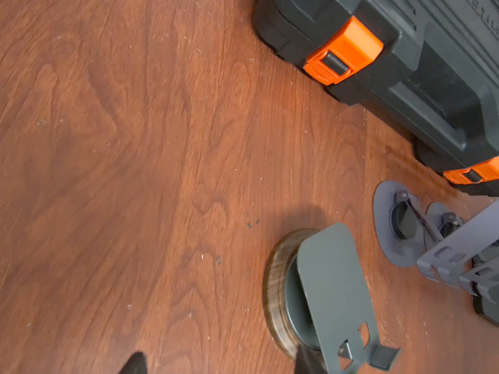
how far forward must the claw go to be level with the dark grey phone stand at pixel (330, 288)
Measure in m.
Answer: 0.095m
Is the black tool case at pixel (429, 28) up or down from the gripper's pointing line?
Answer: Up
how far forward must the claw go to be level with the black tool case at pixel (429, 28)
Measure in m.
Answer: 0.236m
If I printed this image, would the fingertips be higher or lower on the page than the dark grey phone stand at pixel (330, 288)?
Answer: Lower
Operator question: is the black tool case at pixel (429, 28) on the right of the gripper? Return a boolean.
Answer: True
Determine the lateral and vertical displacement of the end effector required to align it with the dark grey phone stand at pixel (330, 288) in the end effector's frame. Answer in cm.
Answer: Right: 7.4cm, down: 6.4cm
